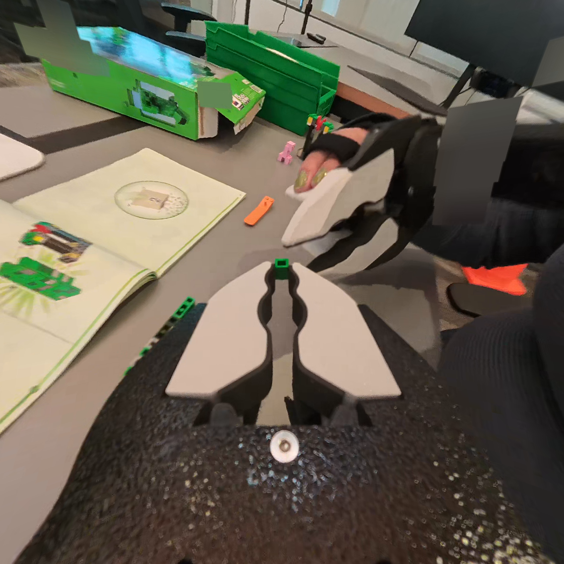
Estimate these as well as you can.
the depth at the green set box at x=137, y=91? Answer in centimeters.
39.3
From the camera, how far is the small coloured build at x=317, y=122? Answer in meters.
0.457
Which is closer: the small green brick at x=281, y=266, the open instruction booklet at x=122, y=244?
small green brick
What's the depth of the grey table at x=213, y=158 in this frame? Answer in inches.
16.5
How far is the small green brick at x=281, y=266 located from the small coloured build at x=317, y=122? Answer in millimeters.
445
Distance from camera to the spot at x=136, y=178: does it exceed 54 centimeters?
No
